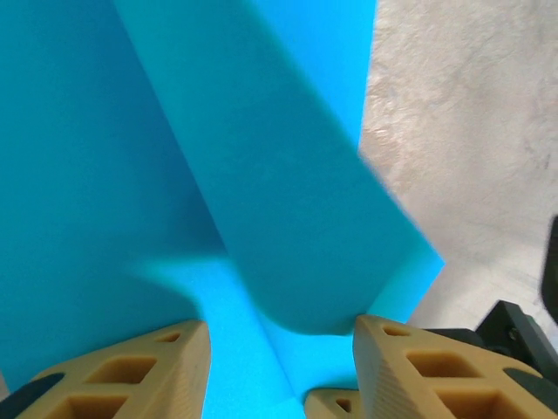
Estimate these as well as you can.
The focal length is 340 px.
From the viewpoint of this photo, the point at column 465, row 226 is 18.3cm away.
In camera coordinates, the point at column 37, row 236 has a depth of 6.5cm.
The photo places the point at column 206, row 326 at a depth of 9.0cm.
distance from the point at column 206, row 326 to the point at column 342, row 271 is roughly 4.1cm
